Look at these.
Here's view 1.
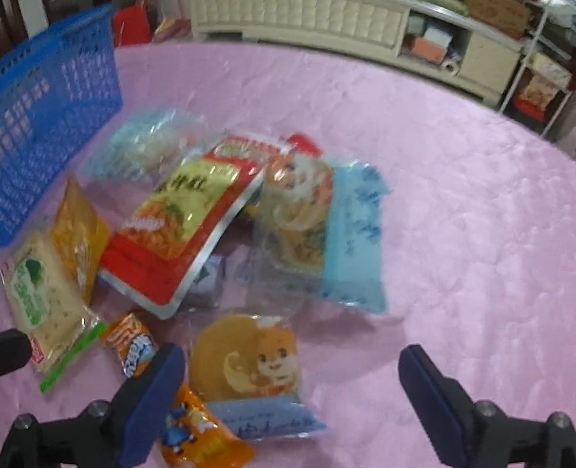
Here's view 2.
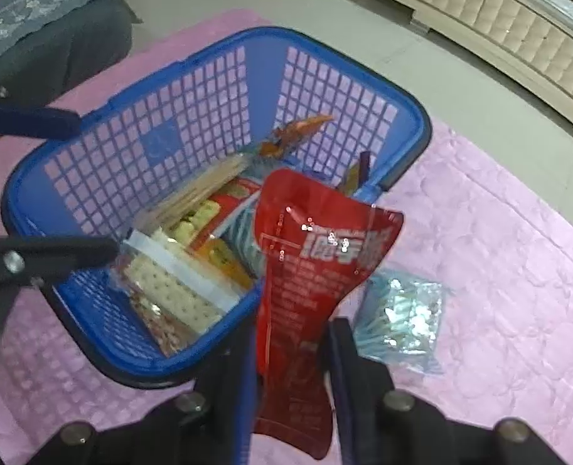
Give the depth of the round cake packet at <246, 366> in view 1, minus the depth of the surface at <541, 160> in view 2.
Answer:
-92.3 cm
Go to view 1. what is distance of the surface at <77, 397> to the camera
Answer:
14.5 cm
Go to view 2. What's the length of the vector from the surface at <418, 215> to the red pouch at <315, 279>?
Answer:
24.0 cm
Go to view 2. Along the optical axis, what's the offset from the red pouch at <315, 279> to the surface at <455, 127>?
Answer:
97.3 cm
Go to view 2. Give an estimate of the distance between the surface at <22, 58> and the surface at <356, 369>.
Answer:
80.3 cm
